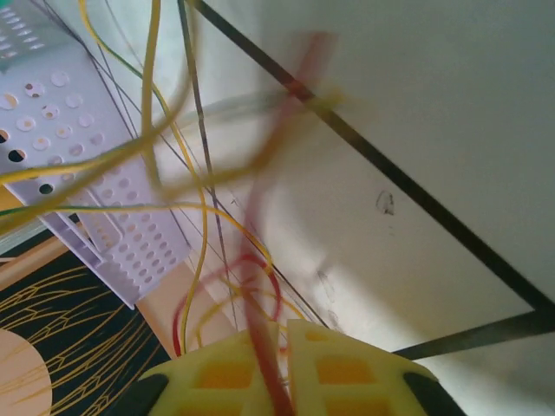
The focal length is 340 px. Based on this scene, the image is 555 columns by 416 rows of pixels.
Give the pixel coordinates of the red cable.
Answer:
[260,260]

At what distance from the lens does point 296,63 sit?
6.4 cm

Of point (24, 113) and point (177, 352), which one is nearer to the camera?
point (24, 113)

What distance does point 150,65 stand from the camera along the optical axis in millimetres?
130

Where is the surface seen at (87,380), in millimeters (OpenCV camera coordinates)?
(-311, 275, 554)

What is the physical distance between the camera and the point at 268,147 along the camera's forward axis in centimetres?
9.2

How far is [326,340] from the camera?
3.03 inches

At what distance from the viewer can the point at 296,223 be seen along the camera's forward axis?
0.107 meters

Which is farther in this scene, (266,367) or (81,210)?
(81,210)

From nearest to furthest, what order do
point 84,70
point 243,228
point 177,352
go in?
1. point 243,228
2. point 84,70
3. point 177,352

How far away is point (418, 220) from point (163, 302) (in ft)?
2.035

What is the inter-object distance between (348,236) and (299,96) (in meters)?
0.036

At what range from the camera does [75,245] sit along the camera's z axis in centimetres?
25.9

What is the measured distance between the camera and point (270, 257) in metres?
0.152

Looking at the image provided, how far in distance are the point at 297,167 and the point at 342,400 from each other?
5.2 cm

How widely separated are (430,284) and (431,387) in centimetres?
2.0

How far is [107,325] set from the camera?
0.594 metres

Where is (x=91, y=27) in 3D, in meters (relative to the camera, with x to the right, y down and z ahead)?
(-0.092, -0.092, 0.168)
